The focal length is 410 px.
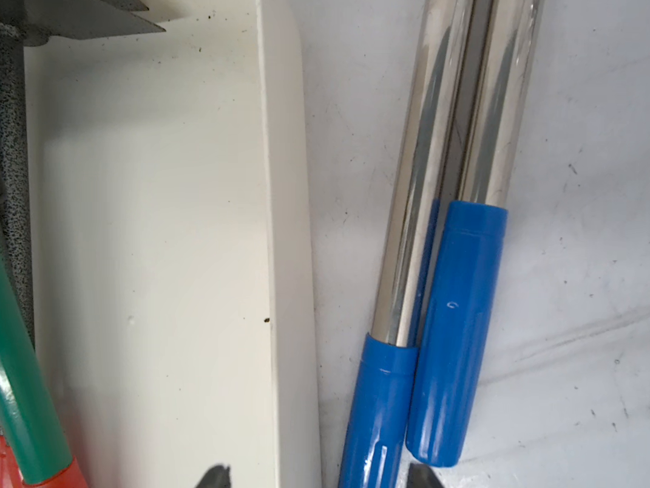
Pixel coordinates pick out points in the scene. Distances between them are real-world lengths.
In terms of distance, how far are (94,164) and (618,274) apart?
0.29 meters

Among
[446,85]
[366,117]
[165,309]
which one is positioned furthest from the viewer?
[165,309]

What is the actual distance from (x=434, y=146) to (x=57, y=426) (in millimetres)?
225

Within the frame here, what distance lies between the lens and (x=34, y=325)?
10.33 inches

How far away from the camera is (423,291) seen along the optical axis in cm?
19.0

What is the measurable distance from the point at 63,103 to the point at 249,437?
0.728ft

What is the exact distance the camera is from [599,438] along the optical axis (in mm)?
185

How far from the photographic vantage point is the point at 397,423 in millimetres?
187

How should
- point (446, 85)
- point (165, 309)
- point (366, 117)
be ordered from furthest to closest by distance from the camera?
1. point (165, 309)
2. point (366, 117)
3. point (446, 85)

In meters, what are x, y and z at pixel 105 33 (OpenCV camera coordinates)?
(-0.128, -0.114, 0.240)

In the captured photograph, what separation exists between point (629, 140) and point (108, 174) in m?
0.27

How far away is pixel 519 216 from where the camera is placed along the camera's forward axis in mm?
195

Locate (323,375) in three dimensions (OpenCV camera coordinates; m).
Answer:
(-0.001, 0.065, 0.215)

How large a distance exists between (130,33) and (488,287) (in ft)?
0.76

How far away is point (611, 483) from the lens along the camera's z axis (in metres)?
0.18

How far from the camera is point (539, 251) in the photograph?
0.19 meters

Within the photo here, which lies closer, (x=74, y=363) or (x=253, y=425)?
(x=253, y=425)

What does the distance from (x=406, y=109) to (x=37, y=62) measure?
0.23m

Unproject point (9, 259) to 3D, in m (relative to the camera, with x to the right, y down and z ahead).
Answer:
(-0.184, 0.009, 0.236)

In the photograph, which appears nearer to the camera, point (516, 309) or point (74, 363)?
point (516, 309)

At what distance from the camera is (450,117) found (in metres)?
0.18

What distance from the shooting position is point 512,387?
0.20 meters

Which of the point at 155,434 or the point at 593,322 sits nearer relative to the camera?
the point at 593,322
